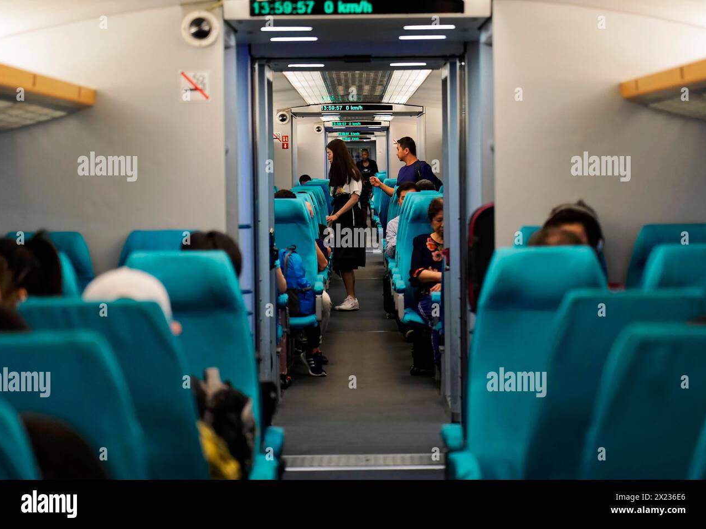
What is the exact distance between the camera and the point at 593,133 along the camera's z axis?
4418 millimetres

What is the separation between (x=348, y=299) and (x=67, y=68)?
20.1 feet

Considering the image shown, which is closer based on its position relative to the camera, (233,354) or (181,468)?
(181,468)

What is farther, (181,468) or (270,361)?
(270,361)

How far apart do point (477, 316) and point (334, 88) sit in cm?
998

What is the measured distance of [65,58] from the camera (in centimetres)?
460

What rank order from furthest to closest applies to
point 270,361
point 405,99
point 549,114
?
1. point 405,99
2. point 270,361
3. point 549,114

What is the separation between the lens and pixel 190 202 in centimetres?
455

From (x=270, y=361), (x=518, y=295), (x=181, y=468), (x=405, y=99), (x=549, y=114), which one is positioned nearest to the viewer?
(x=181, y=468)

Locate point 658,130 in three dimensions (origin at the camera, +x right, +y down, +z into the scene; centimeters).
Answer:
(167, -73, 446)

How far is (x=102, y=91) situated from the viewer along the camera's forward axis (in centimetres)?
459

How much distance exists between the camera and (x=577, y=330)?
203 centimetres

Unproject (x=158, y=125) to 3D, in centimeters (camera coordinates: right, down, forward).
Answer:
(-108, -77, 453)

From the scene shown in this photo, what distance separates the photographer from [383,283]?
11.2 metres

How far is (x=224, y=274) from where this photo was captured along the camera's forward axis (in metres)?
2.64

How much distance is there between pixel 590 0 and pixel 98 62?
2.70m

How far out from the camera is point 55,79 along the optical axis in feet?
13.7

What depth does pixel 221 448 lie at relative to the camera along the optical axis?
2391 mm

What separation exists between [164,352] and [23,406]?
1.58ft

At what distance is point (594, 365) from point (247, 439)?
3.44 ft

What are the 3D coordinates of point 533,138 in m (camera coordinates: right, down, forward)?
(0.97, -0.68, 4.40)

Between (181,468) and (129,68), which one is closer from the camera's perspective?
(181,468)

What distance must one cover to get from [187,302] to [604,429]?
151 centimetres
